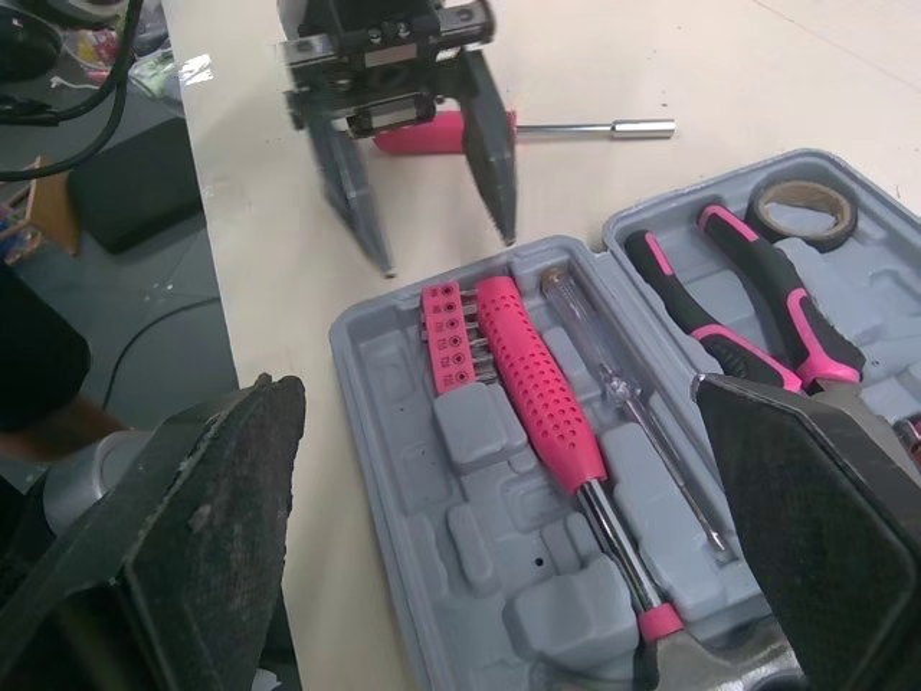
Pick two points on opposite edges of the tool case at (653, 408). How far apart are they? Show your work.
Real size ≈ 14.8 cm
Endpoints: (599, 254), (732, 634)
Size in pixels = √((732 - 599)² + (634 - 254)²) = 403 px
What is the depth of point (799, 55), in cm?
33.4
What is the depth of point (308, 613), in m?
0.195
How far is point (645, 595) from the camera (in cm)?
16.9
